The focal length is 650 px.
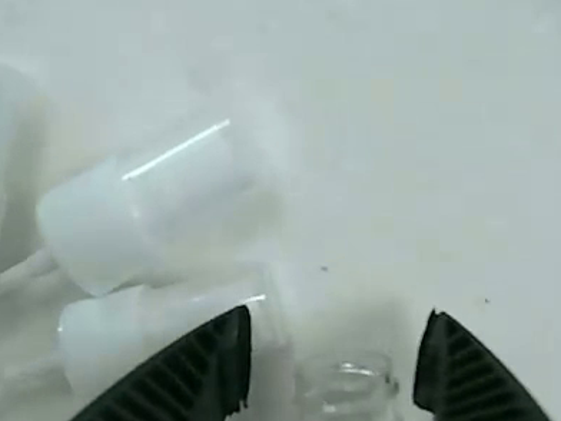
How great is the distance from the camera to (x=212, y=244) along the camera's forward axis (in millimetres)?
155

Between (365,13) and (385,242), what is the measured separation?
5.1 cm

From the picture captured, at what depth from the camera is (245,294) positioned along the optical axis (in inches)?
5.88

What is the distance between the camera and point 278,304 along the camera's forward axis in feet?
0.503

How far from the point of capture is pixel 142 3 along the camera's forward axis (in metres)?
0.151

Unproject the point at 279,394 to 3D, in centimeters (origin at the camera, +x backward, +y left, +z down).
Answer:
(-15.5, 0.0, 4.5)

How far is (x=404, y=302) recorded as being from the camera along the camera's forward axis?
14.9cm

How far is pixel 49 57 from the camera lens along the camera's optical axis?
0.506 ft

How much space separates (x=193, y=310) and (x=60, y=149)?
50mm

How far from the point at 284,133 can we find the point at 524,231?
0.057 m

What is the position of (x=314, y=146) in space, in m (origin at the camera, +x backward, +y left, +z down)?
(-0.149, -0.008, -0.014)

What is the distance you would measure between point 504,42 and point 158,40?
3.00 inches

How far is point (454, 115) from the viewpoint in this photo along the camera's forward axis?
0.144 meters

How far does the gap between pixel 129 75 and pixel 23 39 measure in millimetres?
27

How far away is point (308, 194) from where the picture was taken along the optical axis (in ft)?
0.492

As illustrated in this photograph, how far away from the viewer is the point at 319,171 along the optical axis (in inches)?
5.86

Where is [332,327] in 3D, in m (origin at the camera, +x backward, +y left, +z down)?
(-0.153, -0.012, 0.028)

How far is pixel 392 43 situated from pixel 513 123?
0.102 ft
